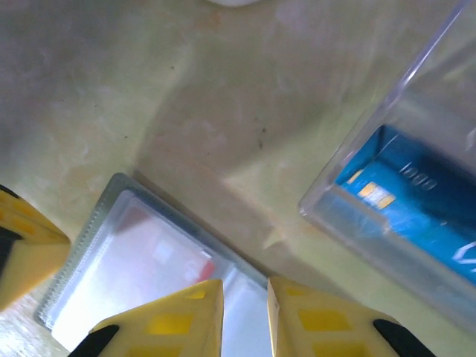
Question: Suppose the red card at (167, 249) is centered in the frame; which way should the camera turn to center the blue card at (416, 186) instead, right or left?
Answer: right

Question: Suppose a detector swapped the horizontal pixel positions of the red card at (167, 249) and the blue card at (416, 186), with x growing rightward. Would the x-value it gives the blue card at (416, 186) be too large or too small?
Answer: too small

